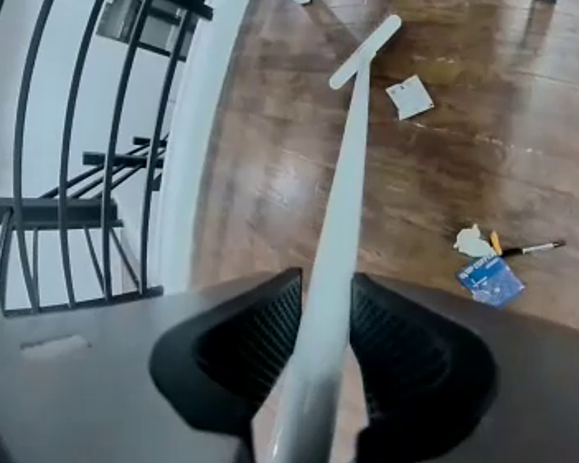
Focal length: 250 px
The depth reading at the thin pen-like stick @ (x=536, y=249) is 38.4 centimetres.
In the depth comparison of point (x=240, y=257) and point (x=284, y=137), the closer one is point (x=284, y=137).
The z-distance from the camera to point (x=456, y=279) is 51.2 centimetres.
